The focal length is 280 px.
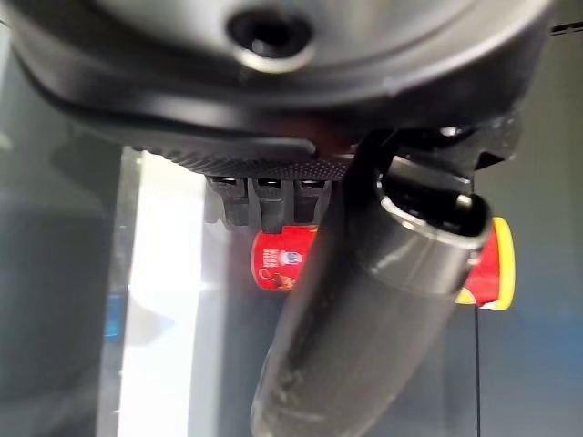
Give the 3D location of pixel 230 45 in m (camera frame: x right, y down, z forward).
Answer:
(-0.013, -0.032, 0.048)

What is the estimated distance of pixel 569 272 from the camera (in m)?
0.327

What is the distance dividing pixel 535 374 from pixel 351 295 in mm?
407

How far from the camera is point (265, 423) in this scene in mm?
100

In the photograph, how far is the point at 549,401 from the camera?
32.6cm

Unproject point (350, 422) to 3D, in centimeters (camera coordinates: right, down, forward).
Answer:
(1.5, 6.4, 9.1)

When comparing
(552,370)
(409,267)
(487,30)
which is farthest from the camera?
(552,370)

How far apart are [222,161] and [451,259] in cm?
6.2

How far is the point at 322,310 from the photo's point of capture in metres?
0.079

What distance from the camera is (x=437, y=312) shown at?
69mm

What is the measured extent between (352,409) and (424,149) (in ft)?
0.266

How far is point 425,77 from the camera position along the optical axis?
0.046m

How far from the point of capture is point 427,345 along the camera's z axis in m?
0.076

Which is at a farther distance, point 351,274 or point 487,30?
point 351,274

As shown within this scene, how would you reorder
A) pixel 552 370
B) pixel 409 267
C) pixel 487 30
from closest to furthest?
pixel 487 30, pixel 409 267, pixel 552 370

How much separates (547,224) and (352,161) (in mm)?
392

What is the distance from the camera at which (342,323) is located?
0.077 m

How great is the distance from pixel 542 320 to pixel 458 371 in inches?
4.68

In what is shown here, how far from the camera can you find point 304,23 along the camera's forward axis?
0.141 ft

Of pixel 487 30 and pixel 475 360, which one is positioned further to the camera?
pixel 475 360

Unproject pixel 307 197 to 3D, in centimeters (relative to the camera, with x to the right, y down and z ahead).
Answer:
(0.1, -1.4, 11.8)

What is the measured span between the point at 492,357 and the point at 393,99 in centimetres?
41.8

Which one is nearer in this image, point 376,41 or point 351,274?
point 376,41
